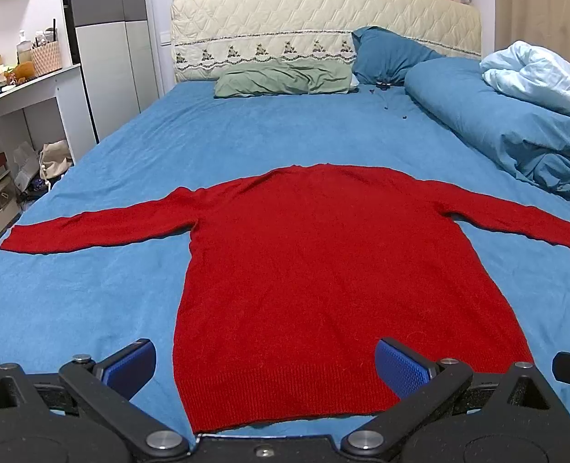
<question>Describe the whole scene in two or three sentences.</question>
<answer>A red knitted sweater is spread out on a bed with a blue sheet, its sleeves stretched out to the sides. Pillows, a bulky blue duvet and a pale blue bundle of fabric lie toward the head of the bed, in front of a cream padded headboard. Part of a white desk with small items on it is at the left, and black gripper parts with blue pads are in the foreground.</answer>
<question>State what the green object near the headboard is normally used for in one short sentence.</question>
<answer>It is a pillow, used to support the head while resting or sleeping.</answer>
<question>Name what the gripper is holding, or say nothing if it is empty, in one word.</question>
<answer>Nothing</answer>
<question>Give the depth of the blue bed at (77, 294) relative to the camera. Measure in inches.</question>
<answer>13.3</answer>
